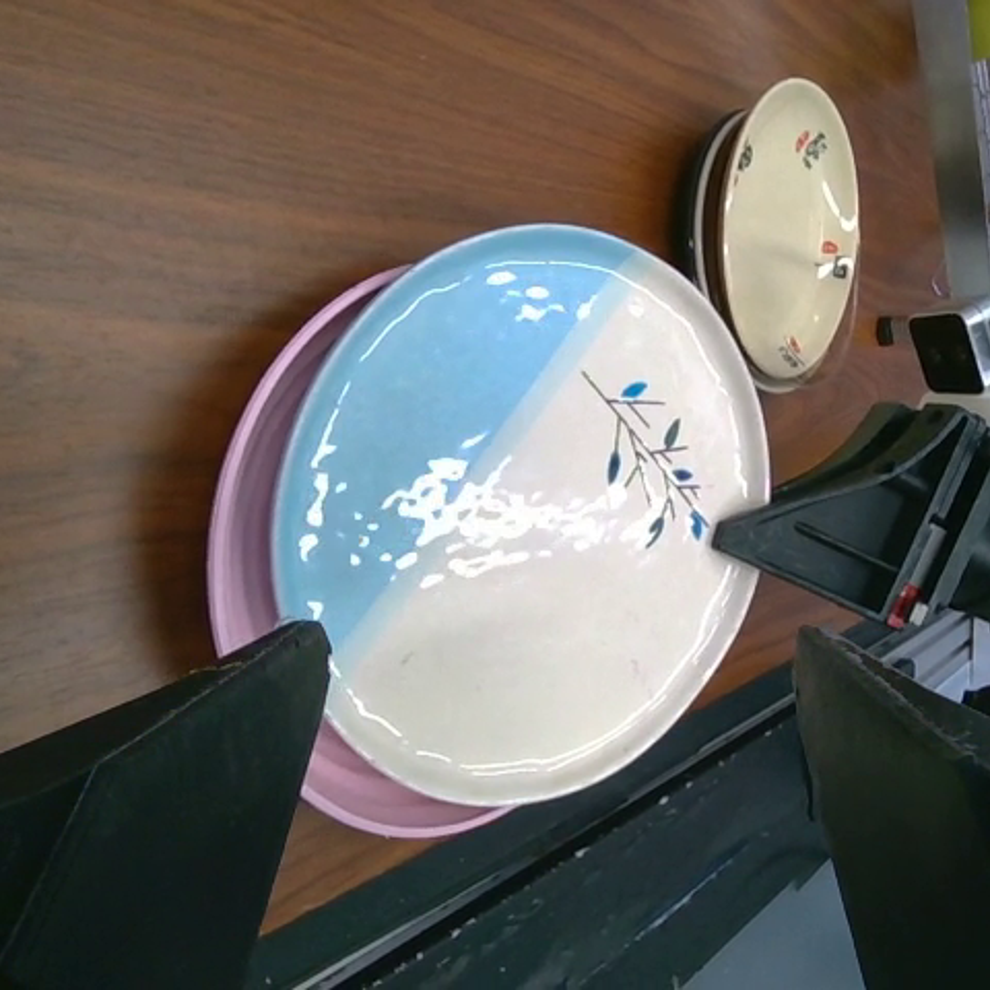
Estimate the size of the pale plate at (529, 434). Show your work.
Real size ≈ 19.5 cm
Edge pixels: (480, 803), (556, 228)
Size in the image = √((556 - 480)² + (803 - 228)²) = 580 px
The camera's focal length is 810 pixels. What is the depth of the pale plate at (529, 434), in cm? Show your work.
Distance = focal length × real size / size in the image = 810 × 19.5 / 580 = 27.2 cm
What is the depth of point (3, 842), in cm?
6.6
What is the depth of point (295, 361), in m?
0.220
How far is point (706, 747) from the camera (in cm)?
46.5
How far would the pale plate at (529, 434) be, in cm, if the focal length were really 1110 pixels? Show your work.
Distance = focal length × real size / size in the image = 1110 × 19.5 / 580 = 37.3 cm
